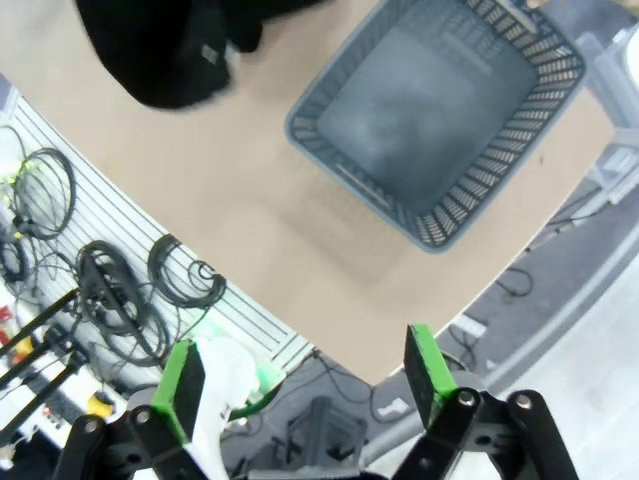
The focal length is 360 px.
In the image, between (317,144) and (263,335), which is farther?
(263,335)

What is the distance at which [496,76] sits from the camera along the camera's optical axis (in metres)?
0.416

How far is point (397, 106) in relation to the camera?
0.450 m

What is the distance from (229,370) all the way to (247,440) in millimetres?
1549

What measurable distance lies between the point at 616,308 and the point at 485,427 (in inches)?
65.75

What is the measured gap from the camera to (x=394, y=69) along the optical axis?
0.435m

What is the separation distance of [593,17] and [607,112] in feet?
1.423

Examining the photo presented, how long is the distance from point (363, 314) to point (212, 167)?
321 mm

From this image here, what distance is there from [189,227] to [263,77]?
25.5 cm

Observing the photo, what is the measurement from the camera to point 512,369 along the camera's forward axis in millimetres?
1521

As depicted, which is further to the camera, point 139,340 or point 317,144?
point 139,340

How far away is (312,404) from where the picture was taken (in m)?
1.759

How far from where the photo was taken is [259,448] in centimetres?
195.7

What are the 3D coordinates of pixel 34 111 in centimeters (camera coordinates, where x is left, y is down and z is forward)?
(72.7, -34.5, 67.3)

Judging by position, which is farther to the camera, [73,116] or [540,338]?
[540,338]

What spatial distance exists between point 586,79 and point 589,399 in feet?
4.315

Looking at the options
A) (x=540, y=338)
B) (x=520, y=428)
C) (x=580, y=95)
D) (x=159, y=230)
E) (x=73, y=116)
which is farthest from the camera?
(x=540, y=338)

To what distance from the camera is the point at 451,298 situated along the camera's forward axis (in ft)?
1.732

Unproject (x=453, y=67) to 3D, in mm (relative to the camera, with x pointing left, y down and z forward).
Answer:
(-179, -239, 422)

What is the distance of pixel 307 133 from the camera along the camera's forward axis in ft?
1.365

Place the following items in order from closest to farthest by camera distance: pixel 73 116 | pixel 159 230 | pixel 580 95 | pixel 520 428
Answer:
pixel 520 428 < pixel 580 95 < pixel 73 116 < pixel 159 230

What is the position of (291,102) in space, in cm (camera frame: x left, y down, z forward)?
(3.9, -19.7, 47.1)

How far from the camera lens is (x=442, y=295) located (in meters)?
0.528
